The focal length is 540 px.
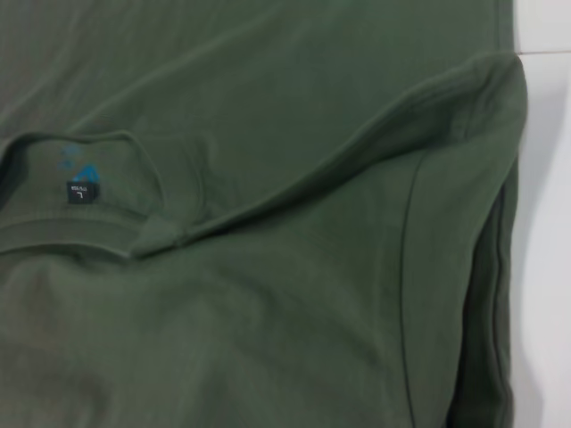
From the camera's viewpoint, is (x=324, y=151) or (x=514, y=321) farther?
(x=324, y=151)

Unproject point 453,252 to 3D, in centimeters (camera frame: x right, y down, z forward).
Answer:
(7.1, 1.6, 23.6)

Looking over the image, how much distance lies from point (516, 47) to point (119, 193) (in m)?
0.244

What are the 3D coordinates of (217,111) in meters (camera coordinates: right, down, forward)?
(-0.047, -0.067, 0.345)

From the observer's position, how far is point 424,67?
310mm

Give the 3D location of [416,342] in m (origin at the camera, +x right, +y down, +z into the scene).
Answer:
(0.051, 0.052, 0.223)

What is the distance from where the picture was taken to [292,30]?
1.193 ft

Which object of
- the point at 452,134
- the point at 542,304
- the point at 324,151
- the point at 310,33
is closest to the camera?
the point at 542,304

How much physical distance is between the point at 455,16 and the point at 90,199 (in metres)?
0.247

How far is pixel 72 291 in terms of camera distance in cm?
30.5

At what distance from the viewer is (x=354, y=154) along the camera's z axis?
0.267 m

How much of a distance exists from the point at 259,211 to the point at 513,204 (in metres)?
0.125

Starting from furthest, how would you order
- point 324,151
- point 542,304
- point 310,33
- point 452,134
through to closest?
point 310,33 → point 324,151 → point 452,134 → point 542,304

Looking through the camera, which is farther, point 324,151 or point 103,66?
point 103,66

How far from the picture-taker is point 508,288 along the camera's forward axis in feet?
0.766

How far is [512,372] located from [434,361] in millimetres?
31

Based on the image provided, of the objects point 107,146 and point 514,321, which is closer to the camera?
point 514,321

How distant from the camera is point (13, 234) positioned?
0.344m

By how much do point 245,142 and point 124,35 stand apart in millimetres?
172

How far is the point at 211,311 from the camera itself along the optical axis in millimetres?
270

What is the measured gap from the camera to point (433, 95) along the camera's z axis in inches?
10.32

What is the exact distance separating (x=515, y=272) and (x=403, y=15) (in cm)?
18.1

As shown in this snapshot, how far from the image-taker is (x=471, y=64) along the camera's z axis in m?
0.262
